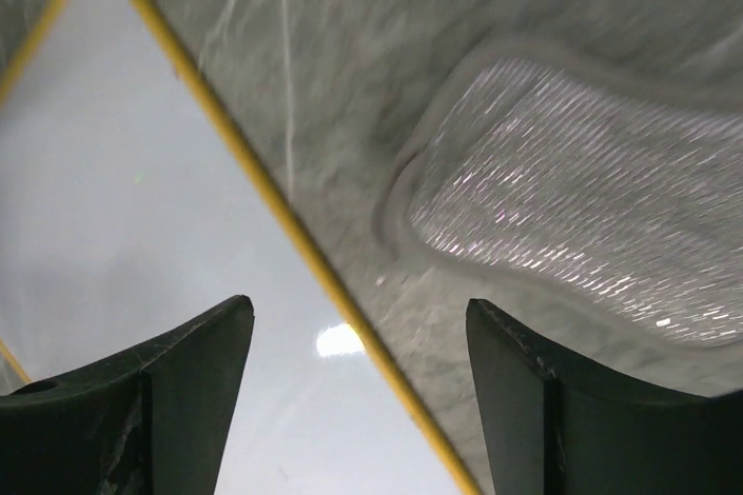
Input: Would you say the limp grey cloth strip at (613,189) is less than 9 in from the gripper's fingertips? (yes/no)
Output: yes
